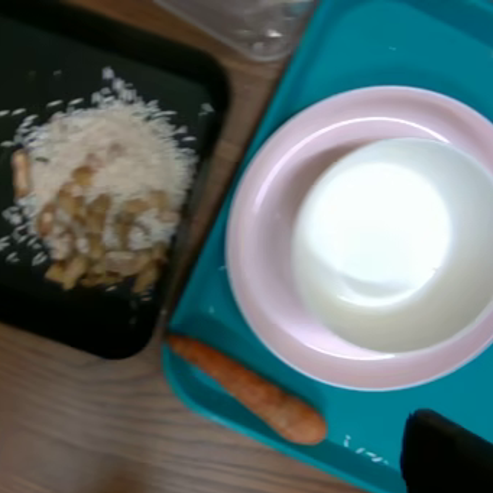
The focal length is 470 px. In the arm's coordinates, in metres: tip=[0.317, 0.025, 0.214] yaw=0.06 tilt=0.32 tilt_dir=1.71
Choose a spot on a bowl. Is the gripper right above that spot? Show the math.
Bowl: pixel (402, 243)
Going straight down, the gripper lands at: (206, 270)
Offset right in the picture ≈ 0.125 m
Offset up in the picture ≈ 0.018 m
Picture right, in the arm's axes = (cos(yaw), sin(yaw)) = (cos(0.06), sin(0.06)) = (0.998, 0.060)
Picture up, in the arm's axes = (-sin(yaw), cos(yaw)) = (-0.060, 0.998)
Move = offset right × picture right + offset up × picture up = 0.125 × (0.998, 0.060) + 0.018 × (-0.060, 0.998) = (0.124, 0.025) m
Goal = tip + move = (0.317, 0.025) + (0.124, 0.025) = (0.441, 0.050) m
Distance to move = √(0.124² + 0.025²) = 0.126 m
Lined up (within 0.02 m)? 0.126 ≥ 0.02, so no
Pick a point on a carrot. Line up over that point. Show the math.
Carrot: pixel (292, 418)
Going straight down, the gripper lands at: (206, 270)
Offset right in the picture ≈ 0.056 m
Offset up in the picture ≈ -0.092 m
Picture right, in the arm's axes = (cos(yaw), sin(yaw)) = (cos(0.06), sin(0.06)) = (0.998, 0.060)
Picture up, in the arm's axes = (-sin(yaw), cos(yaw)) = (-0.060, 0.998)
Move = offset right × picture right + offset up × picture up = 0.056 × (0.998, 0.060) + (-0.092) × (-0.060, 0.998) = (0.061, -0.088) m
Goal = tip + move = (0.317, 0.025) + (0.061, -0.088) = (0.378, -0.063) m
Distance to move = √(0.061² + (-0.088)²) = 0.107 m
Already lined up (within 0.02 m)? 0.107 ≥ 0.02, so no
